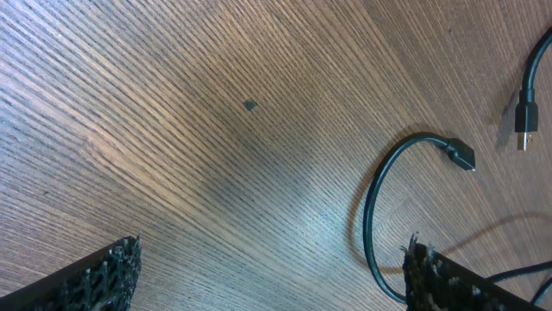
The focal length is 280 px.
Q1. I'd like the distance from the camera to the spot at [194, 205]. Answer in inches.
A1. 5.5 in.

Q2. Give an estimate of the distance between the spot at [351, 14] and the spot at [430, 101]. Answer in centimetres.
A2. 7.7 cm.

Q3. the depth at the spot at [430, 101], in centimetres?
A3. 17.0 cm.

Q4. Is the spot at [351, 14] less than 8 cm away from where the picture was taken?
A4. No.

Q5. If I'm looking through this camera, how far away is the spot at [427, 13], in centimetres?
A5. 14.8 cm.

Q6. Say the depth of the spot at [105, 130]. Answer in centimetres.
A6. 11.5 cm.

